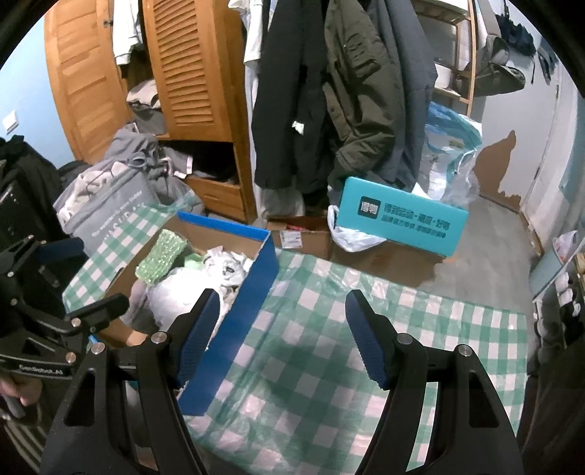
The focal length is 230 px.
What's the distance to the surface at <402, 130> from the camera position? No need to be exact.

That's 44 cm.

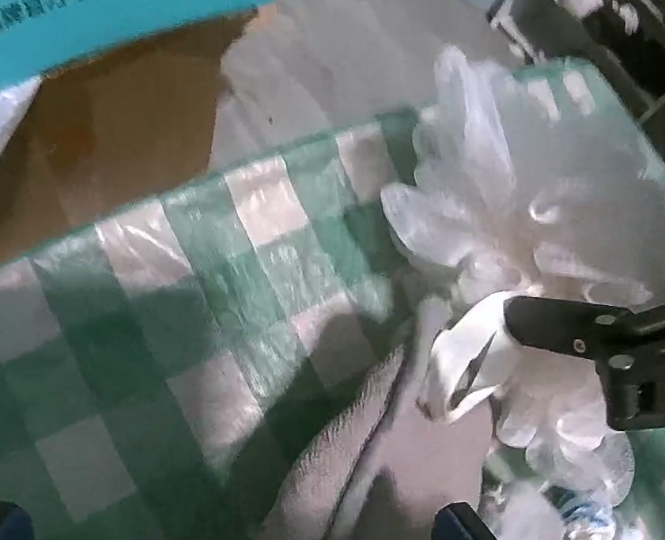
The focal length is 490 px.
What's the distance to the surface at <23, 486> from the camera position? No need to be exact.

That's 14 cm.

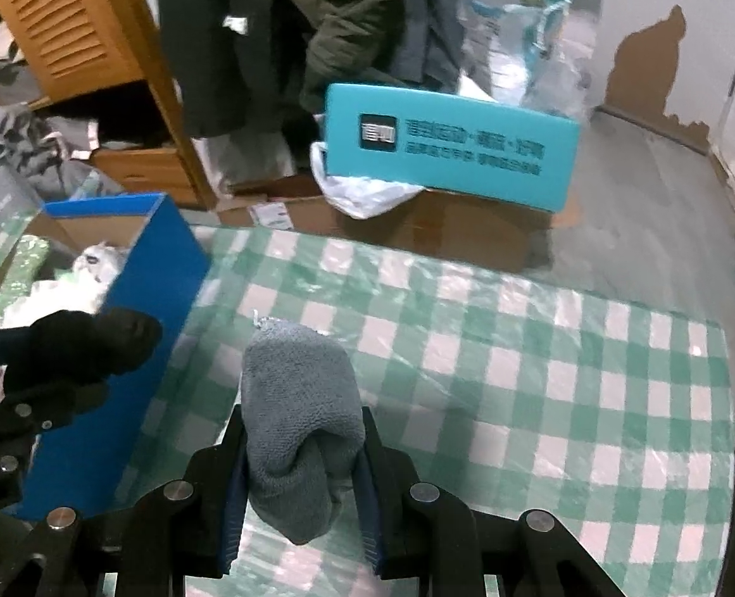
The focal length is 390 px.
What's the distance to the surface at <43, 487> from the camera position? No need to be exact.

That's 18 cm.

